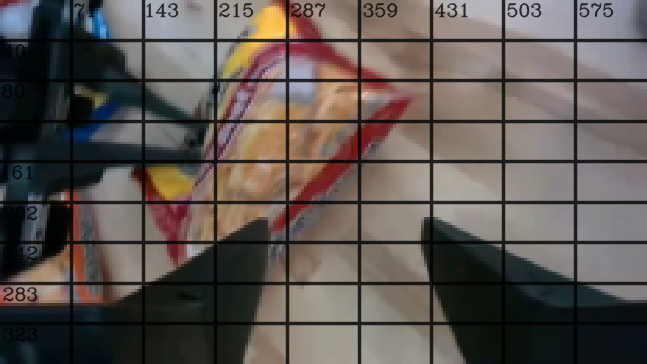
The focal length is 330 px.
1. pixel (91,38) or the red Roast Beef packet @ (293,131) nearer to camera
red Roast Beef packet @ (293,131)
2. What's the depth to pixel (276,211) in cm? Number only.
13.8
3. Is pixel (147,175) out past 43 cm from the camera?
no
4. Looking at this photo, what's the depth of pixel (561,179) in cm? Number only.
11.8
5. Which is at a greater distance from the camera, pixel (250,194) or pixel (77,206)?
pixel (77,206)
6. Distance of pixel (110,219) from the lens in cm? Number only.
24.8
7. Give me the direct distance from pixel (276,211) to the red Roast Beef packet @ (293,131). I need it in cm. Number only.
3.4
